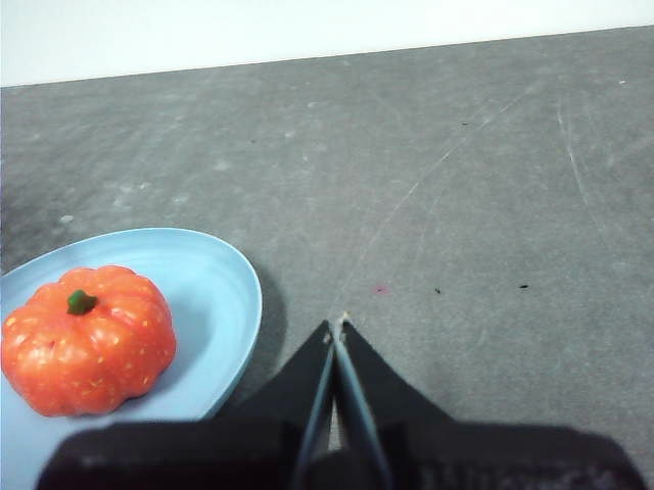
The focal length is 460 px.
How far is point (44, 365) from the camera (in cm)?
20.9
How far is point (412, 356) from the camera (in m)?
0.26
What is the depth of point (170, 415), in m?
0.24
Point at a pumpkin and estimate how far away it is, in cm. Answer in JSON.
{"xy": [89, 344], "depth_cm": 21.5}
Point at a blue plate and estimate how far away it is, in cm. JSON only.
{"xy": [207, 281], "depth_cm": 31.6}
